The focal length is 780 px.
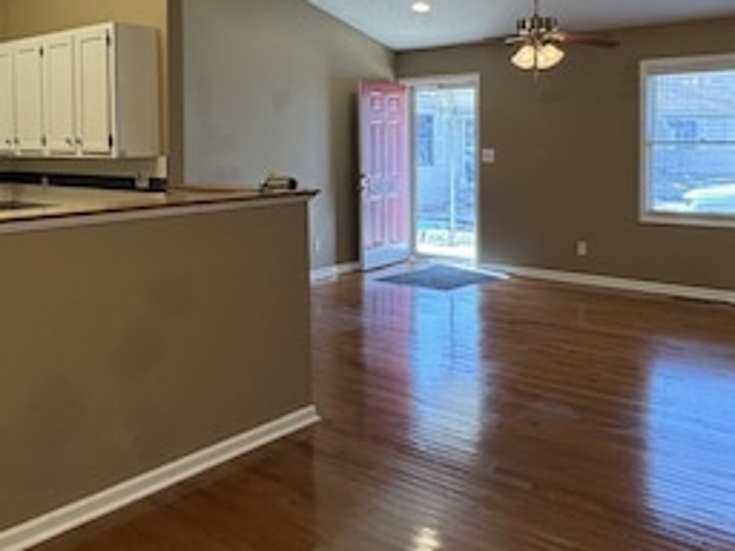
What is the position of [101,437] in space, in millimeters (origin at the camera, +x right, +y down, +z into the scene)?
(-1055, 618, 3096)

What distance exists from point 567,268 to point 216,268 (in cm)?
545

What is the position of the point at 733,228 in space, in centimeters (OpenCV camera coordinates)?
(319, -48, 723)

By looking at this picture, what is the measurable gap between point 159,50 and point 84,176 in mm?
1156

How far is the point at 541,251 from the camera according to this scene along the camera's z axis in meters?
8.37

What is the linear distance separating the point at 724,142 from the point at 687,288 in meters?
1.37

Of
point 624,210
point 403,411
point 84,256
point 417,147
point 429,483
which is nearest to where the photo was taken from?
point 84,256

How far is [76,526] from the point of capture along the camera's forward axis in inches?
119

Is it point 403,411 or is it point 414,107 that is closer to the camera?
point 403,411

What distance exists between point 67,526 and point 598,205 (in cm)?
617

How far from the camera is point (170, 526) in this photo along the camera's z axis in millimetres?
3045

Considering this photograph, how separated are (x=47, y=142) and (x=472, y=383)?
9.57 ft

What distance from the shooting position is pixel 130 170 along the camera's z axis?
445 centimetres

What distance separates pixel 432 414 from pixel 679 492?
1250mm

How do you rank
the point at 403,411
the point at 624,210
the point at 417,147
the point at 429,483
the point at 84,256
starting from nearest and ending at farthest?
the point at 84,256 → the point at 429,483 → the point at 403,411 → the point at 624,210 → the point at 417,147

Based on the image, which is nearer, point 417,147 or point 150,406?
point 150,406

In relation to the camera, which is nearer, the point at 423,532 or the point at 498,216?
the point at 423,532

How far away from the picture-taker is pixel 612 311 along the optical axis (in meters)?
6.92

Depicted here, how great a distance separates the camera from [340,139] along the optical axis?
8136mm

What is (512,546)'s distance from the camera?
3007 millimetres

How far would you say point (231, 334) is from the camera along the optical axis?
3612 millimetres

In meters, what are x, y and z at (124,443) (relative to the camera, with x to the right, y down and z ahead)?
(-0.99, 0.66, 3.19)

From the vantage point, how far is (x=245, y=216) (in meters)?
3.60
